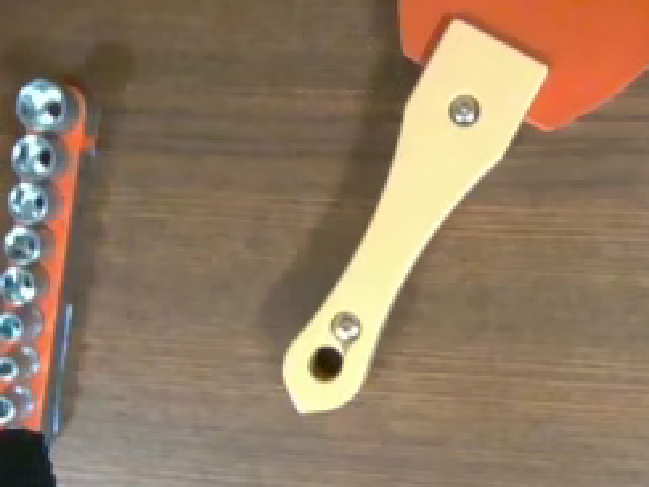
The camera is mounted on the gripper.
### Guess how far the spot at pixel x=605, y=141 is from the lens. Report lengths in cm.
Roughly 26.5 cm.

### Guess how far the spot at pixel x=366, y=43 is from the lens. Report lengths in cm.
Roughly 28.0 cm.

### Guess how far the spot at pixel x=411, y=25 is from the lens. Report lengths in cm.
Roughly 26.3 cm.

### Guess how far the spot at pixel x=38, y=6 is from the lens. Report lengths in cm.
Roughly 30.2 cm.

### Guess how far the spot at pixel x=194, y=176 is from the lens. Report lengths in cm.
Roughly 29.3 cm.

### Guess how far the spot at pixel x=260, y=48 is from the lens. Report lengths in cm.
Roughly 28.7 cm.

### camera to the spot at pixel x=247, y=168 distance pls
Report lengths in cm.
Roughly 28.9 cm.

